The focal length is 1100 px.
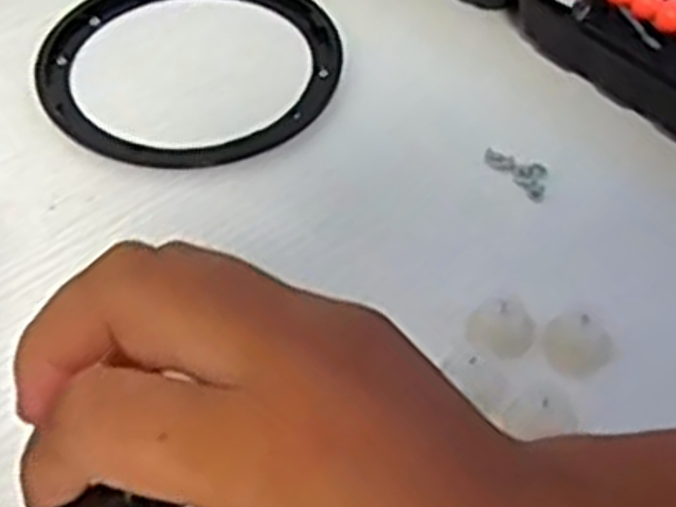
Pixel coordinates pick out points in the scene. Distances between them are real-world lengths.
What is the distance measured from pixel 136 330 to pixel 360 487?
0.054 metres

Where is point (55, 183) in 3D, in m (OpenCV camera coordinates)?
(-0.115, -0.029, 0.460)

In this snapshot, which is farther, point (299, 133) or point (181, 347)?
point (299, 133)

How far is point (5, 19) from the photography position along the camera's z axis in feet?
1.761

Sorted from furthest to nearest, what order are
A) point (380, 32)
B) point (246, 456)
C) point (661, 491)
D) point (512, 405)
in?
point (380, 32)
point (512, 405)
point (661, 491)
point (246, 456)

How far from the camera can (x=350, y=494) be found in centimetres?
21.7

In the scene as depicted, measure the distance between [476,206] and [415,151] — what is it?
39 mm

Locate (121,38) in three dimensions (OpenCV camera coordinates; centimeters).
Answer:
(-10.1, -10.1, 52.0)

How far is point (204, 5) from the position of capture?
0.536 meters

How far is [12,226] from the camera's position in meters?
0.446

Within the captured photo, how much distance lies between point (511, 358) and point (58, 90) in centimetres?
23.5

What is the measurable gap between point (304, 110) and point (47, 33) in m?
0.127

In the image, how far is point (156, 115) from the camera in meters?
0.485

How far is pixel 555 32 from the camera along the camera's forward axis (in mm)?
491

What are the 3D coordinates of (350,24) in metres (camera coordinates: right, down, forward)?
(0.006, -0.110, 0.521)

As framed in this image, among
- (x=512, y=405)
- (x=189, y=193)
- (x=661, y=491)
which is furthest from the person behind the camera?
(x=189, y=193)

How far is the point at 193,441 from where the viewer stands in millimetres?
209

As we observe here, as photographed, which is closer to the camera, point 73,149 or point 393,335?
point 393,335

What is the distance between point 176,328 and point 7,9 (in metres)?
0.371

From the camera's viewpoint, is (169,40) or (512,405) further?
(169,40)

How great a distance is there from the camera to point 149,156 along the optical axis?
469 mm

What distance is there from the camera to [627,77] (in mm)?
467

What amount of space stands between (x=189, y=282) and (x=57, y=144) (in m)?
0.263
